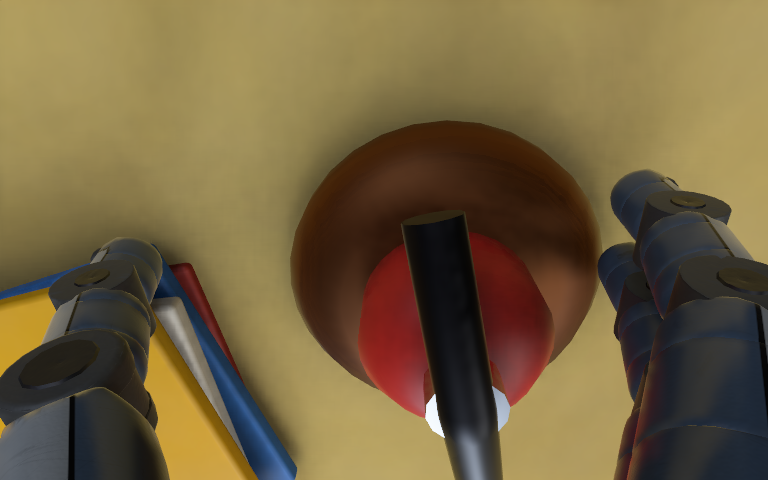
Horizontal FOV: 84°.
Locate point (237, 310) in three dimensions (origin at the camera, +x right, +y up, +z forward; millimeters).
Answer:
(-59, -28, 174)

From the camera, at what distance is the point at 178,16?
0.127 metres

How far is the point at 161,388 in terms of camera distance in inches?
6.13

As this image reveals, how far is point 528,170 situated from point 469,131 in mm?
21

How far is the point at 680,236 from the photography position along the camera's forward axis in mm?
85

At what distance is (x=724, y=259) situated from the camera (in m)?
0.074

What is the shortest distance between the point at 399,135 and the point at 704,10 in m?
0.094

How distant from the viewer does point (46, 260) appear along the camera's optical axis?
0.544 ft

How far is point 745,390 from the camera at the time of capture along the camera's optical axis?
49 millimetres

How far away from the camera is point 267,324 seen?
0.579 ft

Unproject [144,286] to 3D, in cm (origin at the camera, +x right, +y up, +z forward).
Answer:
(-6.4, -1.2, 11.5)

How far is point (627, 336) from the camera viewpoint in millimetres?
100

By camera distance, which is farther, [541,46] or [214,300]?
[214,300]

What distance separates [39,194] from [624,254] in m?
0.196

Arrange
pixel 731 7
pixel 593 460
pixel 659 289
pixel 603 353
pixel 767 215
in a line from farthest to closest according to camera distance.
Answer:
pixel 593 460 → pixel 603 353 → pixel 767 215 → pixel 731 7 → pixel 659 289

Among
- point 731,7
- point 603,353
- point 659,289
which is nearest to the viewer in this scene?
point 659,289

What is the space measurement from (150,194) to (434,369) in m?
0.119

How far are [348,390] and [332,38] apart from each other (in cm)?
14.2

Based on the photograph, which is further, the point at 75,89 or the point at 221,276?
the point at 221,276

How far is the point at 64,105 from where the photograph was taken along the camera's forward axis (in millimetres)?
140

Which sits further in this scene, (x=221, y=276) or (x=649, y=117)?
(x=221, y=276)

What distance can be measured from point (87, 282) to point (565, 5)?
0.146 metres

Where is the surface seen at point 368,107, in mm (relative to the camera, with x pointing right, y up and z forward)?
(-5, 42, 137)
